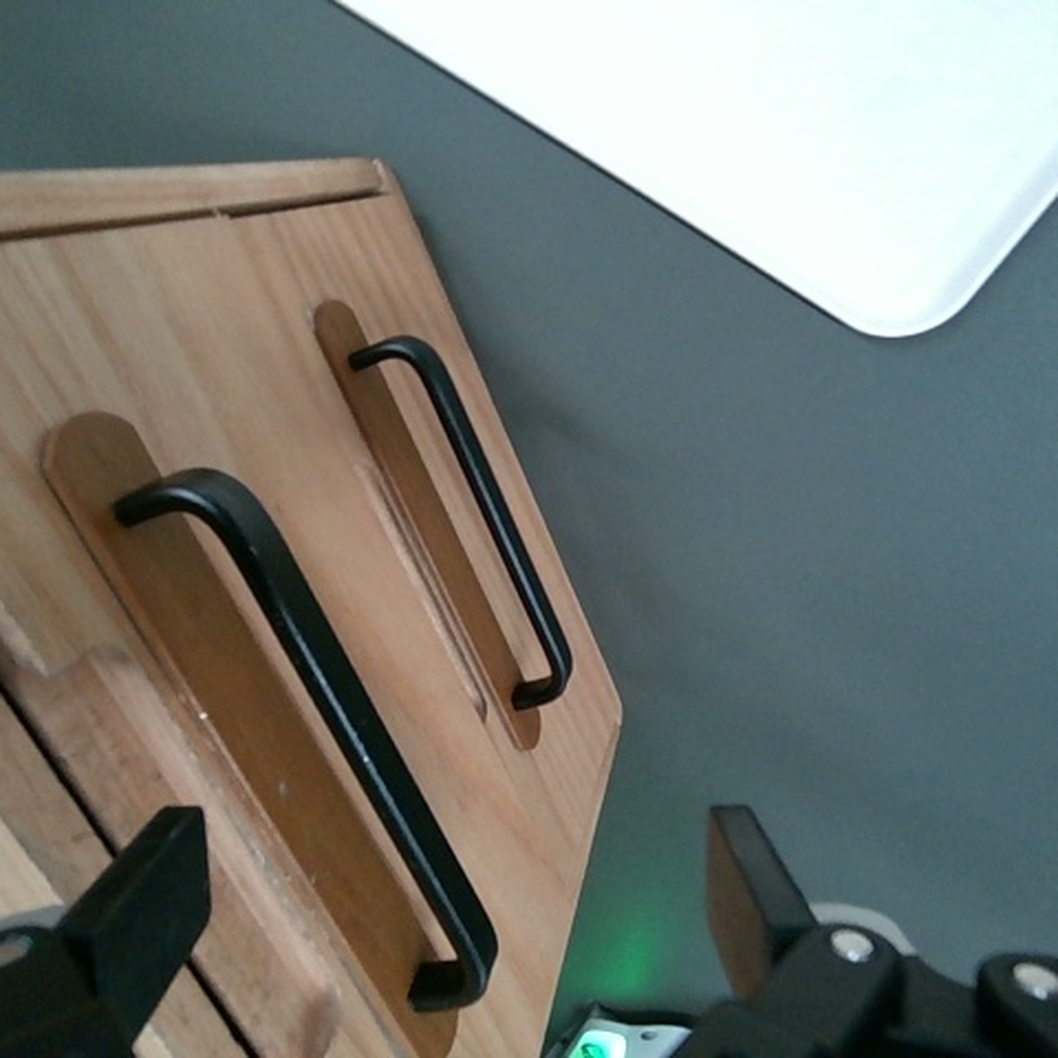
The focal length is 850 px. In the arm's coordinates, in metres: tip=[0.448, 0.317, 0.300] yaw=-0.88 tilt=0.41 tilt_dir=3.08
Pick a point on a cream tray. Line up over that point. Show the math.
Cream tray: at (779, 113)
Spot straight below the gripper: (660, 382)
Gap right in the picture ≈ 0.046 m
Gap up in the picture ≈ 0.123 m
Picture right, in the arm's axes = (cos(yaw), sin(yaw)) = (cos(-0.88), sin(-0.88)) = (0.637, -0.771)
Picture up, in the arm's axes = (-sin(yaw), cos(yaw)) = (0.771, 0.637)
Move = gap right × picture right + gap up × picture up = 0.046 × (0.637, -0.771) + 0.123 × (0.771, 0.637) = (0.124, 0.043) m
Goal = tip + move = (0.448, 0.317) + (0.124, 0.043) = (0.572, 0.360) m
Distance to move = √(0.124² + 0.043²) = 0.131 m
Already lined up (within 0.02 m)? 0.131 ≥ 0.02, so no
